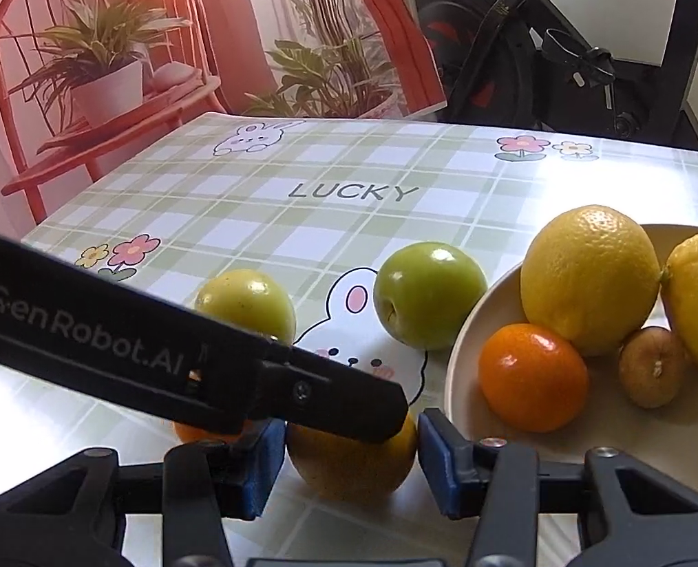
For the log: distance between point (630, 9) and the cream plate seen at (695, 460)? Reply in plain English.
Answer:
Going straight from point (630, 9) to the cream plate seen at (695, 460) covers 1.213 metres.
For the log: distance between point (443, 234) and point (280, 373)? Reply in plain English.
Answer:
Going straight from point (443, 234) to point (280, 373) covers 0.193 metres.
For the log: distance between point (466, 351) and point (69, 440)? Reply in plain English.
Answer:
Going straight from point (466, 351) to point (69, 440) covers 0.183 metres.
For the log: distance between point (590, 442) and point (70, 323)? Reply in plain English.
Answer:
Going straight from point (590, 442) to point (70, 323) covers 0.160 metres.
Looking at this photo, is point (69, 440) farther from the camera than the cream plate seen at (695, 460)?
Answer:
Yes
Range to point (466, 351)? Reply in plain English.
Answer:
From where the picture was taken, point (466, 351) is about 0.178 metres away.
